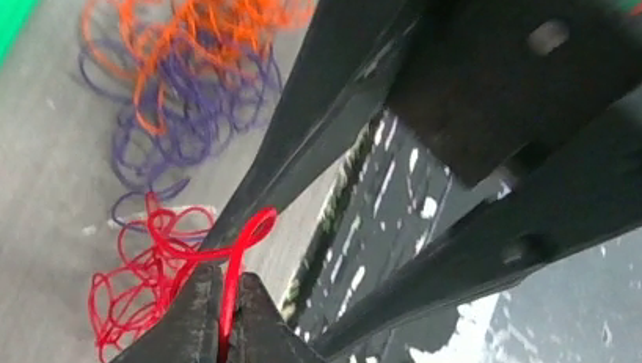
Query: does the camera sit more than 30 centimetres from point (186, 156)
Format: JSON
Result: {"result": true}
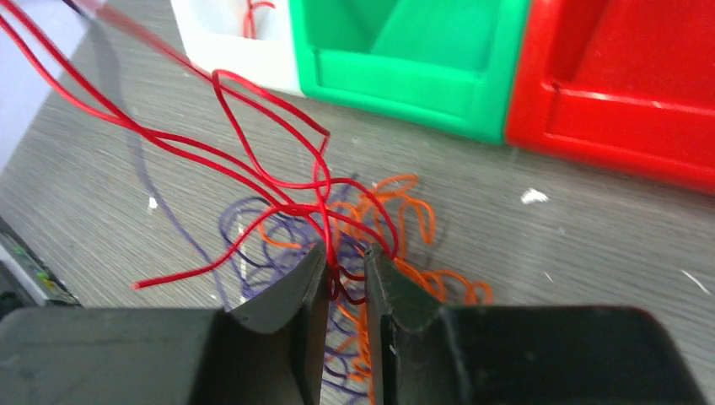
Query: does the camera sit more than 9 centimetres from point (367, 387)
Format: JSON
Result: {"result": true}
